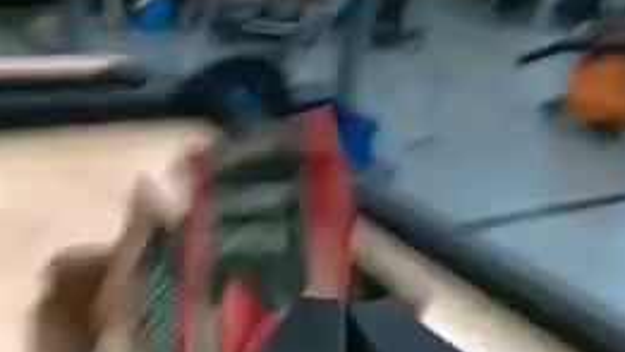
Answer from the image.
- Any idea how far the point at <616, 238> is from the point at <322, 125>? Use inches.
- The estimated distance from the point at <322, 125> to the point at <616, 238> is 108.4 in.
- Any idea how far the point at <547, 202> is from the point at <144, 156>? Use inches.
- The estimated distance from the point at <144, 156> to the point at <547, 202> is 103.2 in.
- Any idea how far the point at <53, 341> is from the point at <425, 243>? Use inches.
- The estimated distance from the point at <425, 243> to the point at <53, 341> is 9.0 in.
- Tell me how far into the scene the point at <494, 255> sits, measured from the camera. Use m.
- Measured from the camera, the point at <494, 255> is 0.379 m away.
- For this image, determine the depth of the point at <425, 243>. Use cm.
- The range from the camera to the point at <425, 243> is 40.3 cm.
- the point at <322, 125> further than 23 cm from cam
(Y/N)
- N.
